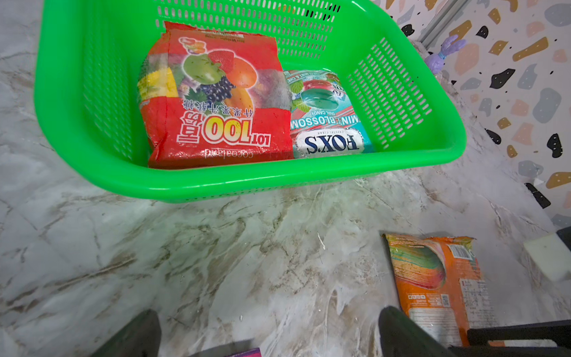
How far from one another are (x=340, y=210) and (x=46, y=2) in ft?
0.953

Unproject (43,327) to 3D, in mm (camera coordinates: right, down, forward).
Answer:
(-162, 93, 135)

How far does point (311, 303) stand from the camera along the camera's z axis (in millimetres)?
211

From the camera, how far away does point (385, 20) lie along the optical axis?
1.076 ft

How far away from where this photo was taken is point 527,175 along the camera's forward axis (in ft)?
1.723

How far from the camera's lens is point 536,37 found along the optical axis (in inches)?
19.76

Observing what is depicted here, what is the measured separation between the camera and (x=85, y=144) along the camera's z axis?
110 millimetres

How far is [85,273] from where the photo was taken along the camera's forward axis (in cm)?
15.6

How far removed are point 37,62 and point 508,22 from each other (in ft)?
2.518

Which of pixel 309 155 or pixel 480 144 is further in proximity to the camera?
pixel 480 144

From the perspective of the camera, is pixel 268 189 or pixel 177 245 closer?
pixel 177 245

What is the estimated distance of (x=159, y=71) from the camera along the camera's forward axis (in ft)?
0.631

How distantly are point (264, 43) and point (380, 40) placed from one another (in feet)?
0.573

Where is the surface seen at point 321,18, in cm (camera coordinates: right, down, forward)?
(4.8, -20.4, 32.9)

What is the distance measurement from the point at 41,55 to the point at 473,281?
0.431 meters

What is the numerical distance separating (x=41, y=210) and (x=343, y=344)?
10.81 inches

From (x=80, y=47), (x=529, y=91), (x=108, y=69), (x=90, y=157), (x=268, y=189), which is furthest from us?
(x=529, y=91)

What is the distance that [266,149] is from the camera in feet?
0.666

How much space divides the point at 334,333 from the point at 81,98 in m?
0.256

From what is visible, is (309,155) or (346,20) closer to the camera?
(309,155)

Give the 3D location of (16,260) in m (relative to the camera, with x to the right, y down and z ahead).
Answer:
(-0.192, 0.054, 0.145)

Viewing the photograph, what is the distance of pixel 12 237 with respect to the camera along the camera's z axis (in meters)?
0.149

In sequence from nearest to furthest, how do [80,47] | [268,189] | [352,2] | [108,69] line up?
1. [80,47]
2. [108,69]
3. [268,189]
4. [352,2]
